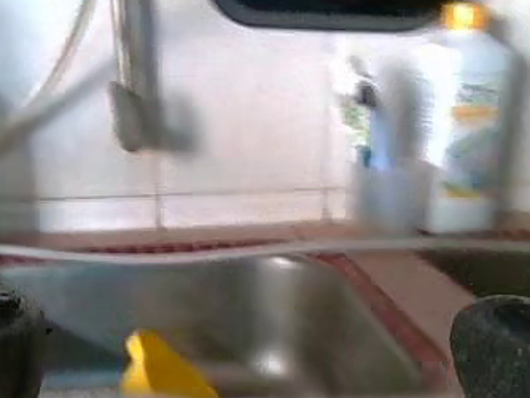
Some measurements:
**Question:** If we moved the white bottle instead of the camera, which way sideways would it need to go to be horizontally centred in the photo?
**Answer:** left

**Question:** To get the yellow cap at (463, 15) to the horizontal middle of the wrist-camera image, which way does it need to be moved sideways?
**Answer:** left

